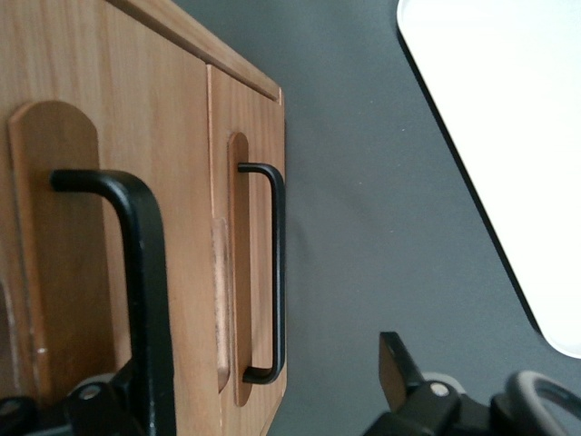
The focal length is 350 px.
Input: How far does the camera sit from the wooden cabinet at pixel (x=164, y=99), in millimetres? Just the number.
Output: 166
